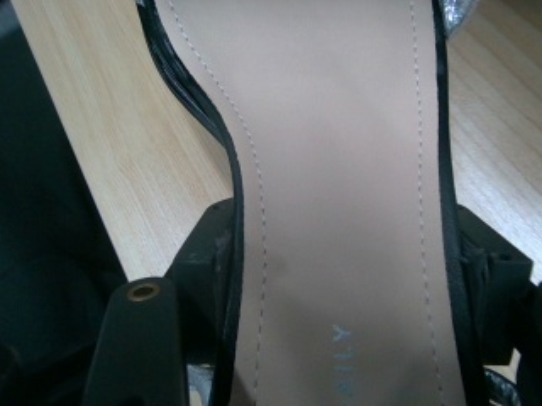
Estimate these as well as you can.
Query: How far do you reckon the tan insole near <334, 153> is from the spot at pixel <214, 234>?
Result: 3.2 centimeters
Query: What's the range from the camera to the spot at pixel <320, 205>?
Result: 7.9 centimeters
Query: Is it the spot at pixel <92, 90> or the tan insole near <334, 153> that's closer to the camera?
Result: The tan insole near <334, 153>
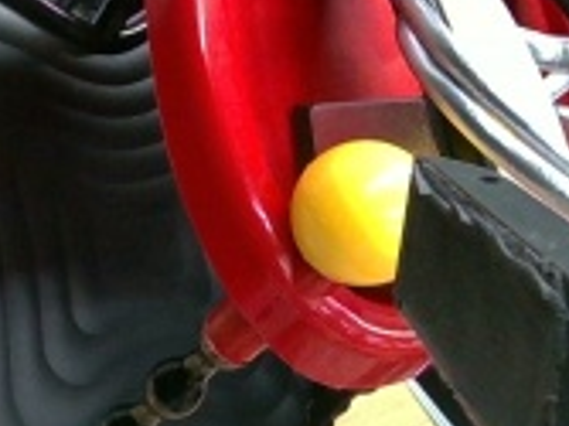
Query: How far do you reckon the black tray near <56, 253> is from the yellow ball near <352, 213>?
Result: 24.4 centimeters
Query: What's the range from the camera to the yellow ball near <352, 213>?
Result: 16.1 centimeters
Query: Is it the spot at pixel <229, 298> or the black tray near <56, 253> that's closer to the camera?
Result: The spot at pixel <229, 298>
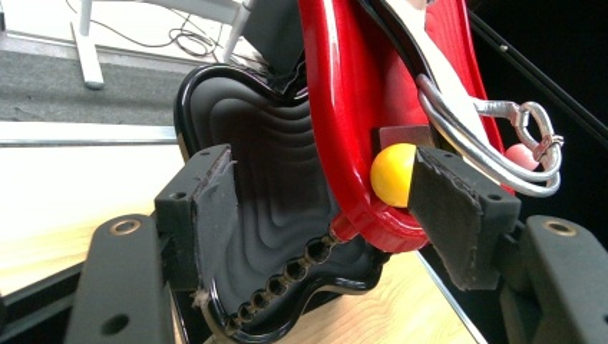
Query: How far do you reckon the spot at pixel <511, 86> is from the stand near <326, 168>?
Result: 116.0 centimeters
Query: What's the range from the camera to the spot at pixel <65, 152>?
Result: 42.3 centimeters
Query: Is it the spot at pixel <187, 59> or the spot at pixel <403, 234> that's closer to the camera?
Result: The spot at pixel <403, 234>
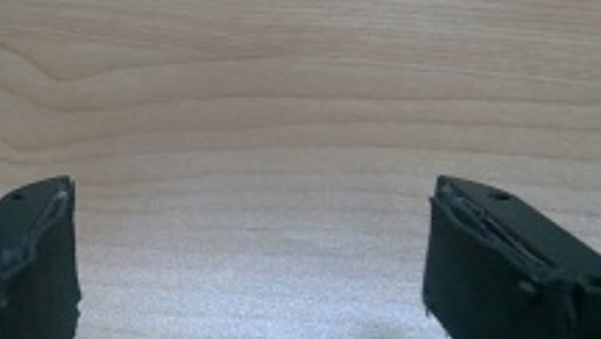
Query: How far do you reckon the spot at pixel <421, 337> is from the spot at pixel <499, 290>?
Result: 6.3 centimeters
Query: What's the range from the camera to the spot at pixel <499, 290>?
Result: 8.3 centimeters
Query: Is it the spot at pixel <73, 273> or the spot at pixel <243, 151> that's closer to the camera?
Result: The spot at pixel <73, 273>
